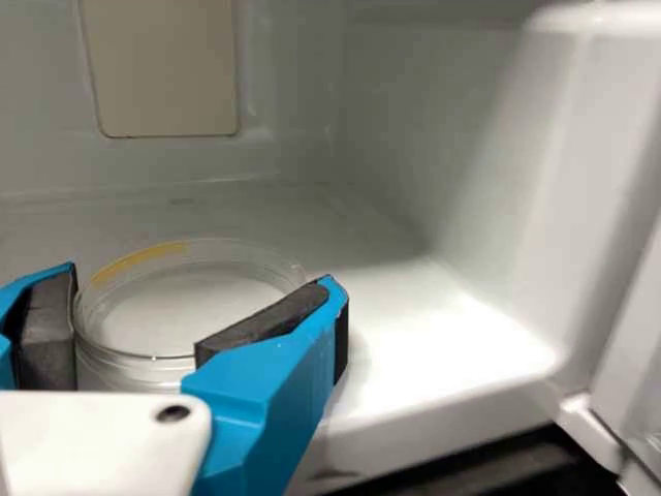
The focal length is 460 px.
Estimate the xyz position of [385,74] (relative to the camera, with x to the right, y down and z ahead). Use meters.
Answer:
(0.042, -0.120, 0.330)

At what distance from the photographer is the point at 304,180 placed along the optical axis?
1.392ft

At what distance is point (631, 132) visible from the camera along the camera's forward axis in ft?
0.534

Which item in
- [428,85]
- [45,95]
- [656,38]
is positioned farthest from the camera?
[45,95]

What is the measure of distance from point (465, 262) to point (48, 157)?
1.028 feet

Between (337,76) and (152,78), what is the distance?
14.9cm

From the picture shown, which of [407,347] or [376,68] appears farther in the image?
[376,68]

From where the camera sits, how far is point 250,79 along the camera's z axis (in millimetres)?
383

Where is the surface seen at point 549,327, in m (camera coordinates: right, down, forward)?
(0.100, 0.037, 0.209)

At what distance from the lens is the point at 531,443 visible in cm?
22.0

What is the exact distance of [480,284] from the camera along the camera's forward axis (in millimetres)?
251

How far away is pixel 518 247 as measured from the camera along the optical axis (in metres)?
0.220

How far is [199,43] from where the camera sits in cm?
36.0

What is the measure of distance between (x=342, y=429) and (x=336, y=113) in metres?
0.301

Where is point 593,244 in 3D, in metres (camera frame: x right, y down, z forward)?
(0.106, 0.000, 0.186)

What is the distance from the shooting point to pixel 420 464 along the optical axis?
0.666ft

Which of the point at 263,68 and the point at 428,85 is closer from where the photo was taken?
the point at 428,85

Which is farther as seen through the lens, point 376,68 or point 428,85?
point 376,68

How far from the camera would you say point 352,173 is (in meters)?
0.401

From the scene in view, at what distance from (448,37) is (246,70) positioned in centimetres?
18.3

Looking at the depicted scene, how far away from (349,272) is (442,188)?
7.5cm

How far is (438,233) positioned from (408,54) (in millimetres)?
116

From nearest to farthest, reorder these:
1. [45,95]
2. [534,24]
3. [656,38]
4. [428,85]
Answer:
[656,38], [534,24], [428,85], [45,95]
